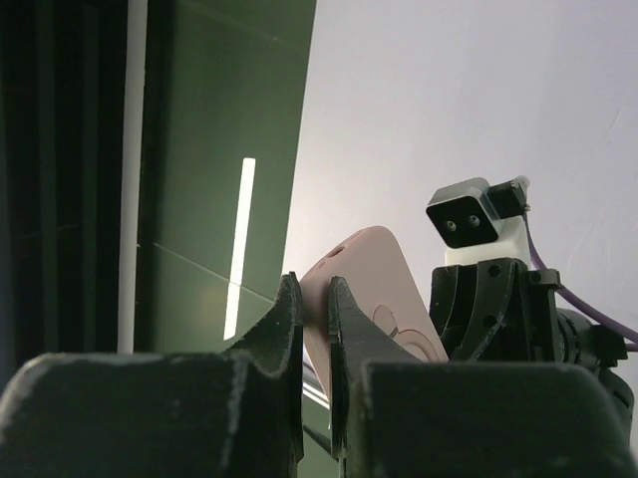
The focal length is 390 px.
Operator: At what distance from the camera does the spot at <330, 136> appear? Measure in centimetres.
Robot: 85.9 centimetres
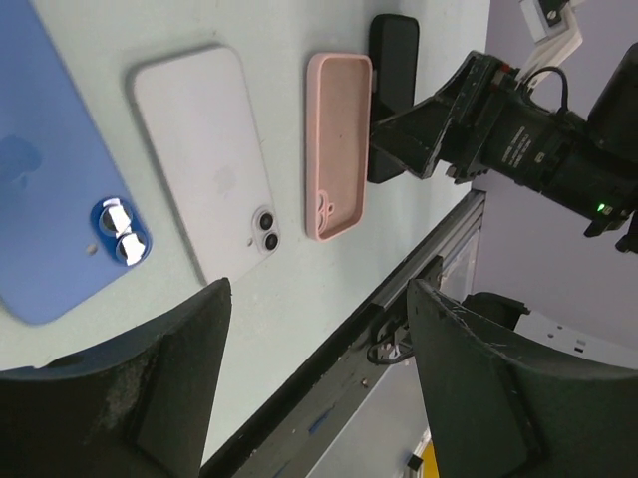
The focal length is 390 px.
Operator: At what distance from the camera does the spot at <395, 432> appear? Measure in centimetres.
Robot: 69.4 centimetres
